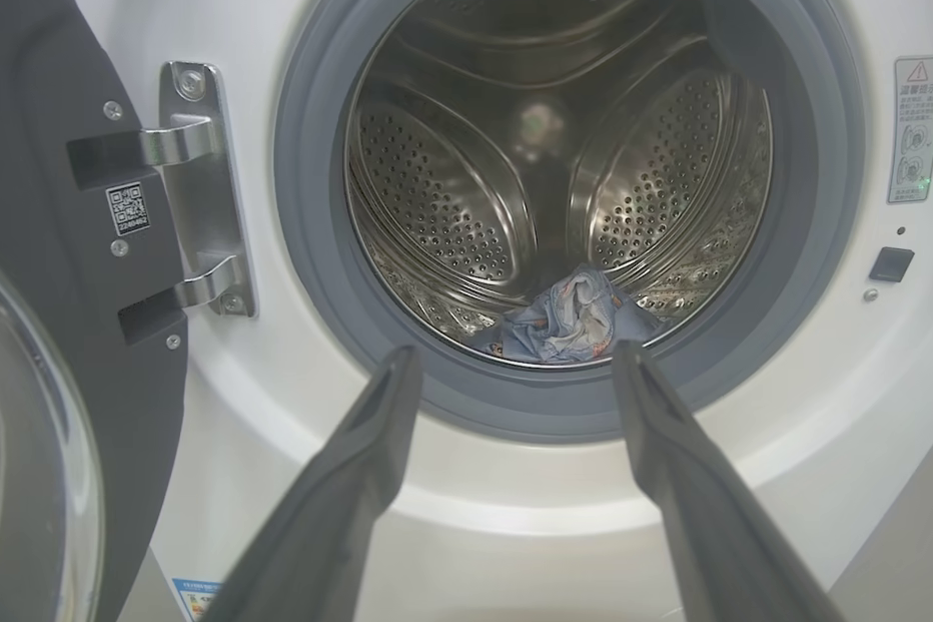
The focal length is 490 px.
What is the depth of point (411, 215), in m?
0.519
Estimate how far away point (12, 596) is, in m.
0.166
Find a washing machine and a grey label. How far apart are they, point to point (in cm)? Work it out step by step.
Washing machine: at (782, 117), depth ≈ 26.5 cm
Grey label: at (915, 67), depth ≈ 23.6 cm
Offset across the image ≈ 5.7 cm
Depth offset = 26.5 - 23.6 = 2.9 cm
Straight-line distance = √(offset across the image² + depth offset²) = √(5.7² + 2.9²) = 6.4 cm
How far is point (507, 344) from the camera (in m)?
0.433
